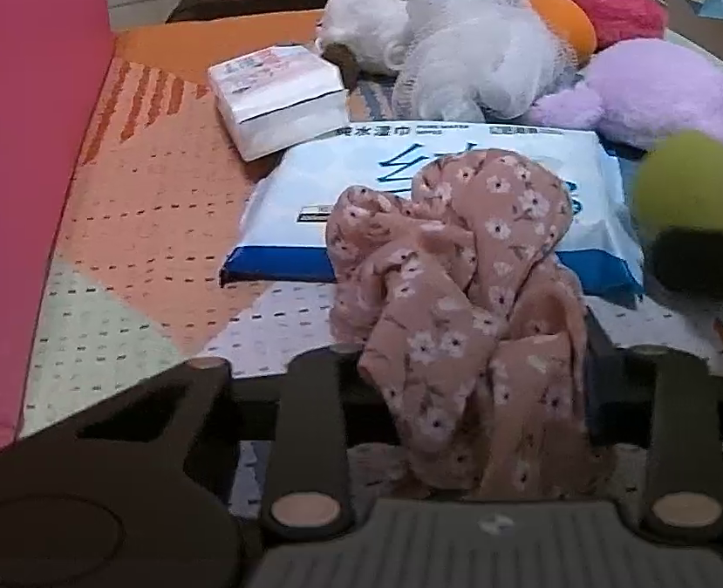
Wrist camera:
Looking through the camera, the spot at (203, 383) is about 99 millimetres away.
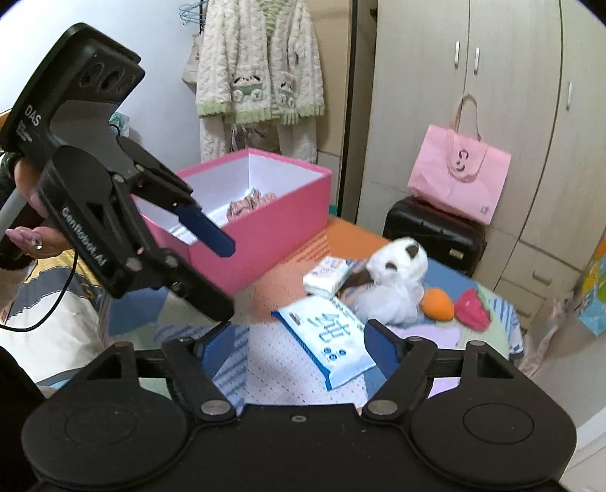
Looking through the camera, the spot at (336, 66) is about 1019 millimetres away.
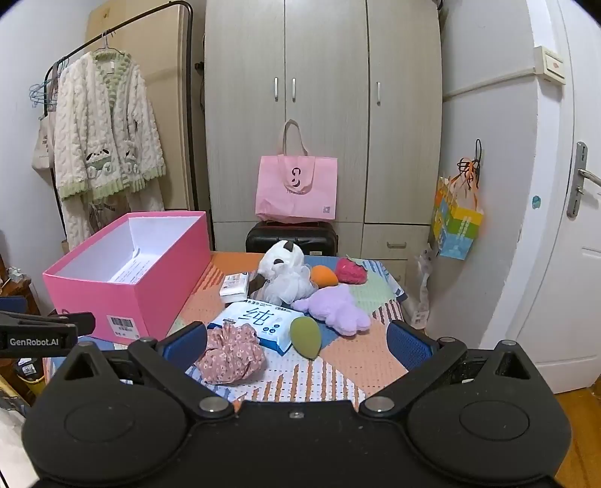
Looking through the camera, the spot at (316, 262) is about 587 millimetres away.
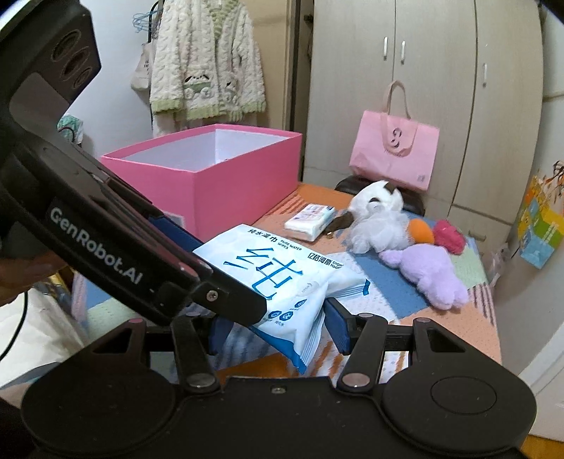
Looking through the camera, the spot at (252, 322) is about 118 millimetres away.
